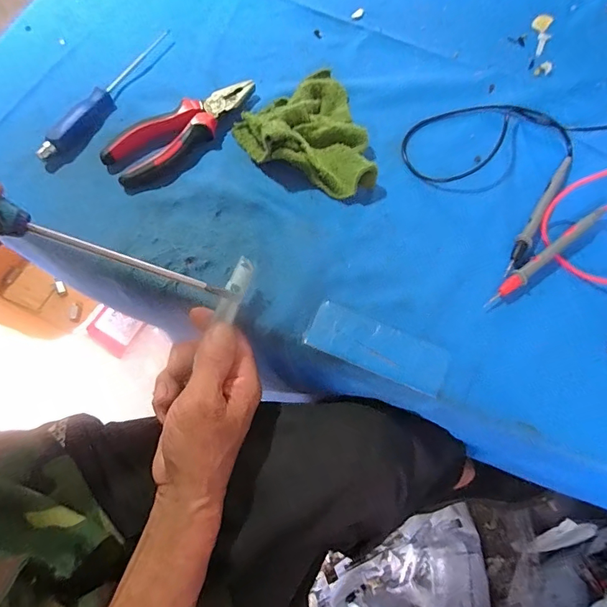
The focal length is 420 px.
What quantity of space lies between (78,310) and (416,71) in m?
0.917

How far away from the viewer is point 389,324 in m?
0.350

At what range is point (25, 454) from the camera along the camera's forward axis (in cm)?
35.0

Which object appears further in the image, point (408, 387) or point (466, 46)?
point (466, 46)

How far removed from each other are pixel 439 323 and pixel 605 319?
141 mm

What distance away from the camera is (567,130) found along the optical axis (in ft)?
1.366

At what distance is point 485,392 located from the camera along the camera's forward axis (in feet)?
1.092

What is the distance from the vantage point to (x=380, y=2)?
1.586 feet

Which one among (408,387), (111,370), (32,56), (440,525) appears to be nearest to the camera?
(408,387)

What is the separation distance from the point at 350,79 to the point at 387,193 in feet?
0.463

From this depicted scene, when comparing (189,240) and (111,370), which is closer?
(189,240)

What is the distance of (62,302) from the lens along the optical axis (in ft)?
3.351

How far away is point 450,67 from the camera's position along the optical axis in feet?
1.470

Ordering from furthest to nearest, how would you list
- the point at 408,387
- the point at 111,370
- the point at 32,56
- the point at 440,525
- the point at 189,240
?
the point at 111,370
the point at 440,525
the point at 32,56
the point at 189,240
the point at 408,387

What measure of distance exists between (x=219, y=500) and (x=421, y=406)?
0.557ft

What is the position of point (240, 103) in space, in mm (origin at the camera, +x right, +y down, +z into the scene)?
(-62, -197, 416)

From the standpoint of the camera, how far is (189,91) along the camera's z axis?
1.436ft

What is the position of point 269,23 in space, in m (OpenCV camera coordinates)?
(-0.038, -0.311, 0.470)

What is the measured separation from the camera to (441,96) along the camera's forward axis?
432 mm

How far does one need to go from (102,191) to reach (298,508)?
12.89 inches

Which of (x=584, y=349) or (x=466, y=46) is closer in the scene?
(x=584, y=349)

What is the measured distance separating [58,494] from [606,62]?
671 mm

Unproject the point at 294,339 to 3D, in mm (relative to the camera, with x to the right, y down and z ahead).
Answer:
(-7, 29, 344)
